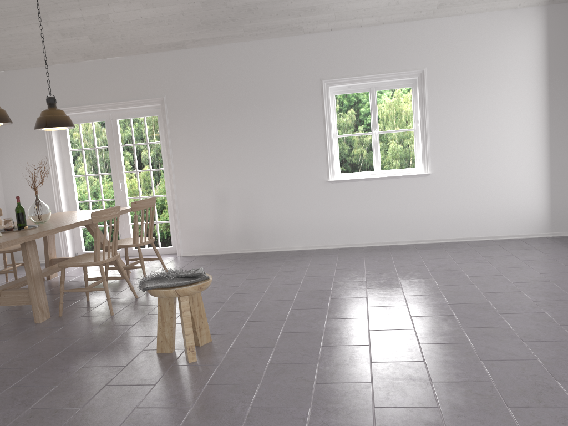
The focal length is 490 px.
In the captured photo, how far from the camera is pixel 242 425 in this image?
90.7 inches

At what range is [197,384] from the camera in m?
2.76

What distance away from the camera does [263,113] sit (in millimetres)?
6134

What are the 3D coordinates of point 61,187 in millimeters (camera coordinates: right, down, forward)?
(-3056, -354, 6750)

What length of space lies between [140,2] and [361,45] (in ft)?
8.49

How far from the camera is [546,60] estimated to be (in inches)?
220

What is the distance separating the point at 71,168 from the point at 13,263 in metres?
1.90

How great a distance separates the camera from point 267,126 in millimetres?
6147

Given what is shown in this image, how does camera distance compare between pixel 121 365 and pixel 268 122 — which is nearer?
pixel 121 365

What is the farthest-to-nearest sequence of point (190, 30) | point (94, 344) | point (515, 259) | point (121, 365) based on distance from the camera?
point (190, 30)
point (515, 259)
point (94, 344)
point (121, 365)

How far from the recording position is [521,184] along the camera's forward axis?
5.80 metres

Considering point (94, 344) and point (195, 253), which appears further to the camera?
point (195, 253)

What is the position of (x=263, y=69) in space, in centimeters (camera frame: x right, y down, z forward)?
(-26, -177, 606)

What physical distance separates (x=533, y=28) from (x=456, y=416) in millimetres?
4937

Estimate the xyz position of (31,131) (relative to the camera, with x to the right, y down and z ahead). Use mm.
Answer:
(-3402, -1094, 6624)

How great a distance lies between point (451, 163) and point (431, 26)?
5.27 feet

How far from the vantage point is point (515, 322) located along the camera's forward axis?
3.27 meters

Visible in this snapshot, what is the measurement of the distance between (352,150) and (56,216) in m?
3.61

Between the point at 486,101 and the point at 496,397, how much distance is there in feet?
13.9

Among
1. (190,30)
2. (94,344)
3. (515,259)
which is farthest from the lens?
(190,30)

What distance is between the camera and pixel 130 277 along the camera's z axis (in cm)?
557

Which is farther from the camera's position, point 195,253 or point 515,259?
point 195,253

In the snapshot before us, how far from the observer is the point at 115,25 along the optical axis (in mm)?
5861
